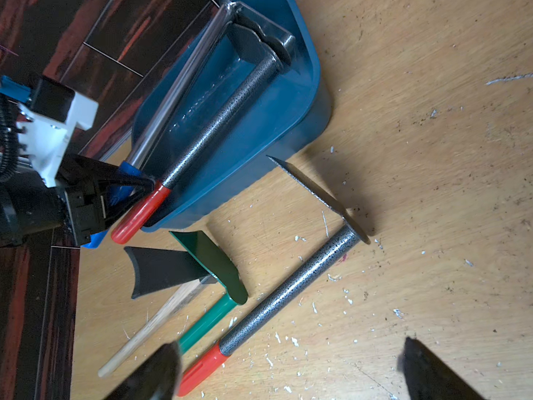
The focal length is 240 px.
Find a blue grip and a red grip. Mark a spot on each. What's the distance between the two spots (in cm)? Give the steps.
Blue grip: pixel (120, 192), depth ≈ 30.5 cm
Red grip: pixel (128, 229), depth ≈ 36.2 cm
Difference across the image ≈ 5.3 cm
Depth difference = 36.2 - 30.5 = 5.7 cm
Straight-line distance = √(difference across the image² + depth difference²) = √(5.3² + 5.7²) = 7.8 cm
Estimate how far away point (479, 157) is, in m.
0.219
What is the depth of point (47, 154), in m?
0.229
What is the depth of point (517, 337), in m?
0.187
